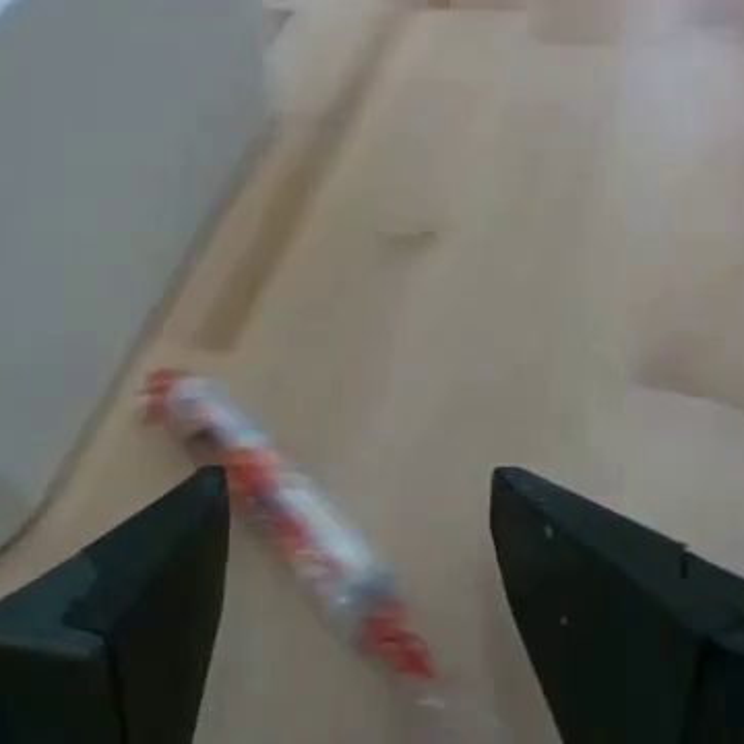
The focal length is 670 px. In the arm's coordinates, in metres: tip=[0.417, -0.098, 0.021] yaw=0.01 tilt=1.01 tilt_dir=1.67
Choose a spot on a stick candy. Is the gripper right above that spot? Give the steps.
Stick candy: pixel (286, 515)
Where the gripper would land: (371, 552)
Offset right in the picture ≈ -0.016 m
Offset up in the picture ≈ 0.005 m
Picture right, in the arm's axes = (cos(yaw), sin(yaw)) = (cos(0.01), sin(0.01)) = (1.000, 0.010)
Picture up, in the arm's axes = (-sin(yaw), cos(yaw)) = (-0.010, 1.000)
Move = offset right × picture right + offset up × picture up = -0.016 × (1.000, 0.010) + 0.005 × (-0.010, 1.000) = (-0.016, 0.005) m
Goal = tip + move = (0.417, -0.098) + (-0.016, 0.005) = (0.401, -0.093) m
Distance to move = √((-0.016)² + 0.005²) = 0.017 m
Lined up (within 0.02 m)? 0.017 < 0.02, so yes
